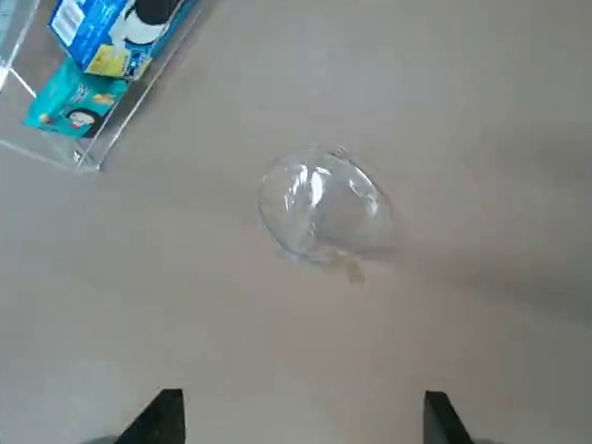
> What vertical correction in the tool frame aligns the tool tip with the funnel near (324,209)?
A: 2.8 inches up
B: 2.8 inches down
A
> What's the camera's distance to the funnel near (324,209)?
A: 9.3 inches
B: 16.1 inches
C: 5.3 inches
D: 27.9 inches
B
